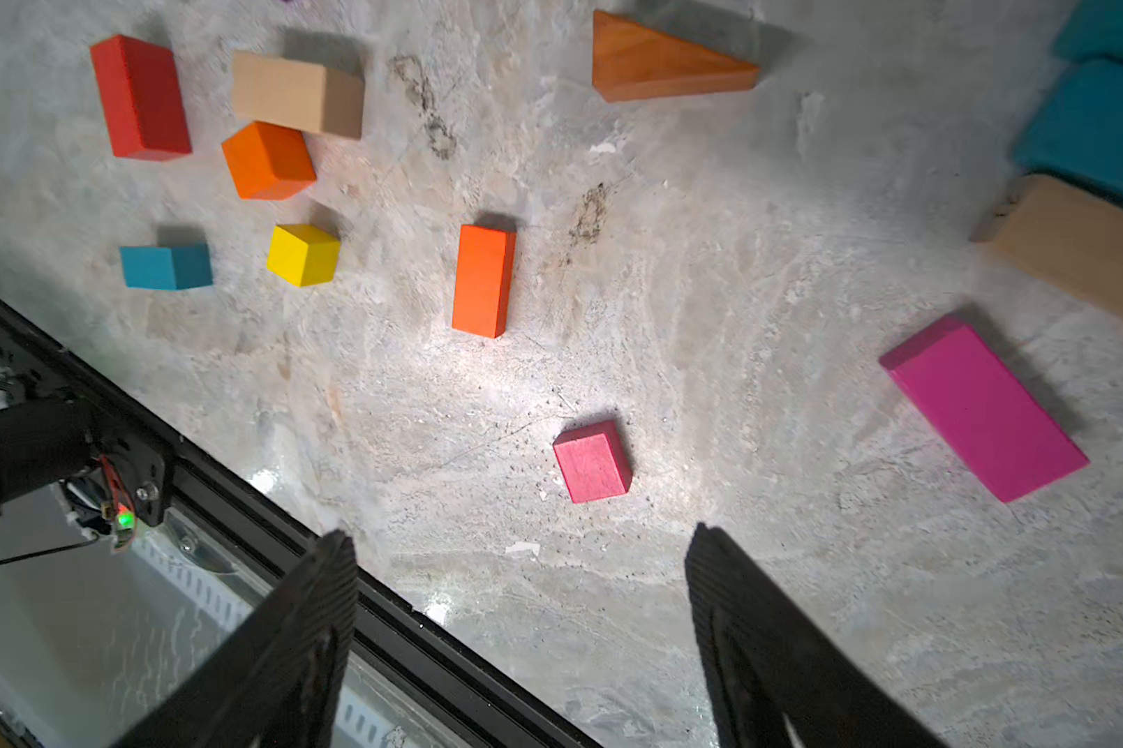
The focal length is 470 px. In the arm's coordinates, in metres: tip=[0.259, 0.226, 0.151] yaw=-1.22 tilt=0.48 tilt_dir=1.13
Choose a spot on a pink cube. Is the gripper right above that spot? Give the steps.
Pink cube: pixel (593, 462)
Where the gripper would land: (616, 398)
Gap right in the picture: about -0.008 m
Gap up in the picture: about -0.028 m
Picture right, in the arm's axes = (cos(yaw), sin(yaw)) = (cos(-1.22), sin(-1.22)) = (0.344, -0.939)
Picture up, in the arm's axes = (-sin(yaw), cos(yaw)) = (0.939, 0.344)
Move = gap right * picture right + gap up * picture up = -0.008 * (0.344, -0.939) + (-0.028) * (0.939, 0.344) = (-0.029, -0.002) m
New position = tip + move = (0.259, 0.226) + (-0.029, -0.002) = (0.230, 0.224) m
Length of the move = sqrt((-0.029)^2 + (-0.002)^2) = 0.029 m
Lined up (within 0.02 m)? 0.029 >= 0.02, so no
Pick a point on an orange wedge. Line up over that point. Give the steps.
Orange wedge: pixel (659, 59)
Where the gripper would land: (616, 398)
Gap right in the picture: about 0.016 m
Gap up in the picture: about 0.133 m
Picture right, in the arm's axes = (cos(yaw), sin(yaw)) = (cos(-1.22), sin(-1.22)) = (0.344, -0.939)
Picture up, in the arm's axes = (-sin(yaw), cos(yaw)) = (0.939, 0.344)
Move = gap right * picture right + gap up * picture up = 0.016 * (0.344, -0.939) + 0.133 * (0.939, 0.344) = (0.130, 0.031) m
New position = tip + move = (0.259, 0.226) + (0.130, 0.031) = (0.389, 0.257) m
Length of the move = sqrt(0.130^2 + 0.031^2) = 0.134 m
Already lined up (within 0.02 m)? 0.134 >= 0.02, so no
